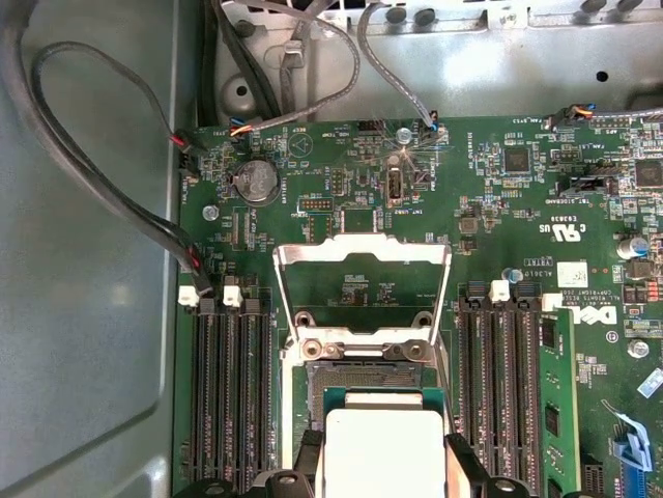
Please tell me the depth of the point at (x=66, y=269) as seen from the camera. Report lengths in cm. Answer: 13 cm.
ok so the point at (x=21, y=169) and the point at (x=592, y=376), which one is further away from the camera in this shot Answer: The point at (x=592, y=376).
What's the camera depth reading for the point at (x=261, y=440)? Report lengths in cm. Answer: 19 cm.
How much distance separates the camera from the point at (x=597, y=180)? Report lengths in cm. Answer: 18 cm.
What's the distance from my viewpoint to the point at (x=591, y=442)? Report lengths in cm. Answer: 18 cm.
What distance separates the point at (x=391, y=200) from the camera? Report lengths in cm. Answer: 19 cm.
